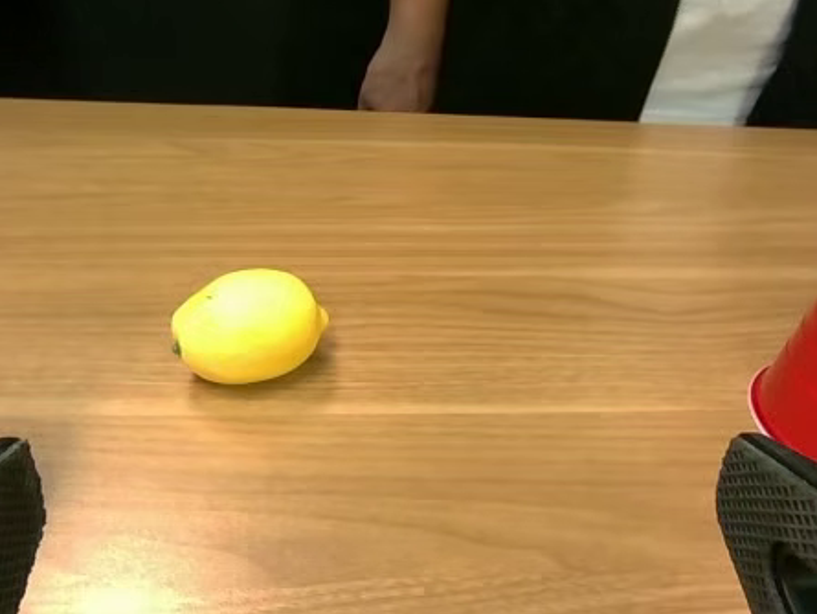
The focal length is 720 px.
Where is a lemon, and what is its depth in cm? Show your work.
Pixel: (252, 326)
Edge pixels: (190, 367), (307, 289)
Apparent size = √((307 - 190)² + (367 - 289)²) = 141 px
Physical size ≈ 6.0 cm
Depth = focal length · physical size / apparent size = 720 · 6.0 / 141 = 30.6 cm
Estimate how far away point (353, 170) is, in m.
0.518
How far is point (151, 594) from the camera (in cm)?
23.6
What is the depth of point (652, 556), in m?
0.261
